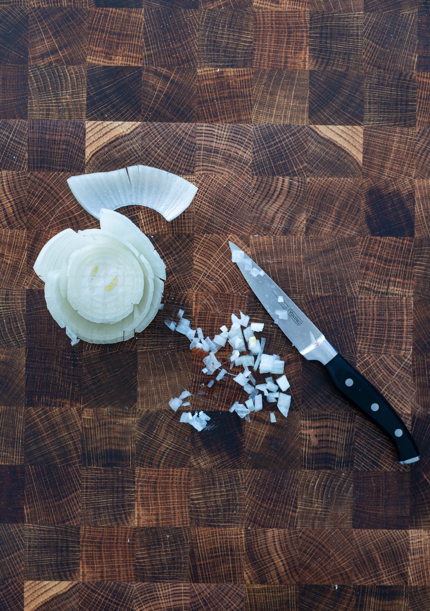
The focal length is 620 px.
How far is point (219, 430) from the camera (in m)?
0.45
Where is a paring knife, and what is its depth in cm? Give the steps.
Pixel: (327, 357)
Opposite edges: (230, 242), (419, 458)
Size in pixels = √((419 - 230)² + (458 - 242)²) = 287 px
Actual size ≈ 20.3 cm
Depth = focal length × actual size / size in pixels = 620 × 20.3 / 287 = 43.9 cm
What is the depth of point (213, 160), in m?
0.45
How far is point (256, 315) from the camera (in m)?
0.45
